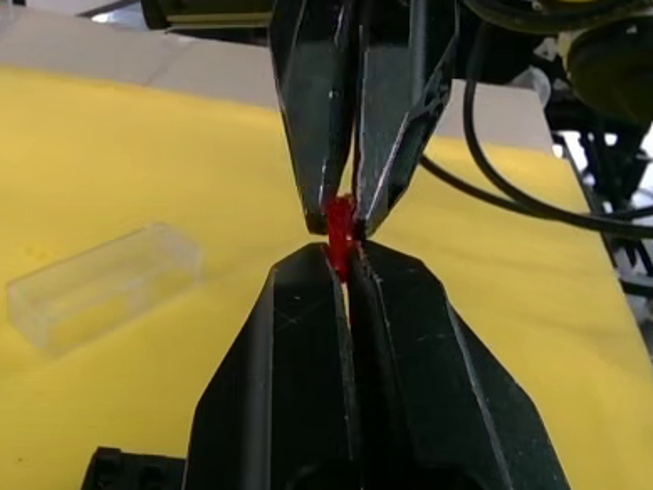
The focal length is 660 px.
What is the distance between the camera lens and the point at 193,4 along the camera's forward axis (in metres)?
0.177

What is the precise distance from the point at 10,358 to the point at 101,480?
101mm

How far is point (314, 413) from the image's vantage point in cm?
6.2

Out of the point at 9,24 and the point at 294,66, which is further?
the point at 9,24

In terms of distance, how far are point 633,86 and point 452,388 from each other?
0.870 feet

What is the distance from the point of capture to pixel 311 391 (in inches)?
2.50

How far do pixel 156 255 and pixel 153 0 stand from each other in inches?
6.92

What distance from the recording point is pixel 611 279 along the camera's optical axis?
40.1 centimetres

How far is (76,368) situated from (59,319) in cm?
2.9

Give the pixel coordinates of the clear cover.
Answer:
(106, 287)

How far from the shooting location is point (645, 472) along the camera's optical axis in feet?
0.936

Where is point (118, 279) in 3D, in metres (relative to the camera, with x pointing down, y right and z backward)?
(0.017, -0.103, -0.321)

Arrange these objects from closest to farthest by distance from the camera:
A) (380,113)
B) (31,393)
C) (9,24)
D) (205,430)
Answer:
(205,430)
(380,113)
(31,393)
(9,24)

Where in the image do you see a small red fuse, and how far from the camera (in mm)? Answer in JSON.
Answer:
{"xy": [341, 220], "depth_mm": 92}

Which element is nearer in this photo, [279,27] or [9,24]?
[279,27]

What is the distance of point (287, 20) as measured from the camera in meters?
0.122

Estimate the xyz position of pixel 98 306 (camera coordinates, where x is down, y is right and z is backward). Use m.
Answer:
(0.029, -0.109, -0.310)

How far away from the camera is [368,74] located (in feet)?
0.355

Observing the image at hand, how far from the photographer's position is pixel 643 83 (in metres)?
0.286
